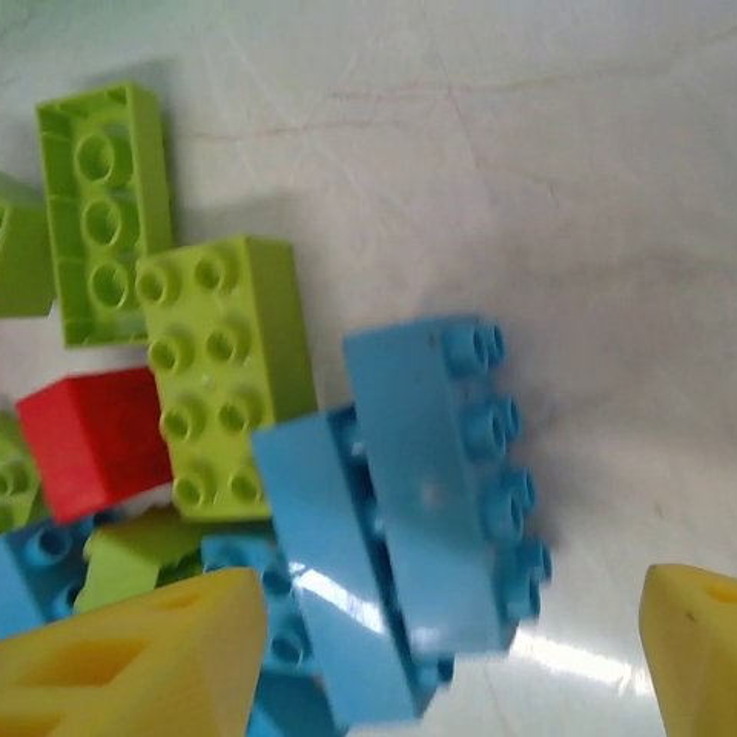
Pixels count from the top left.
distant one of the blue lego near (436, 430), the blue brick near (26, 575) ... blue brick
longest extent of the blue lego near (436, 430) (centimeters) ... 6.1
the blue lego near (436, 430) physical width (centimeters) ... 3.1
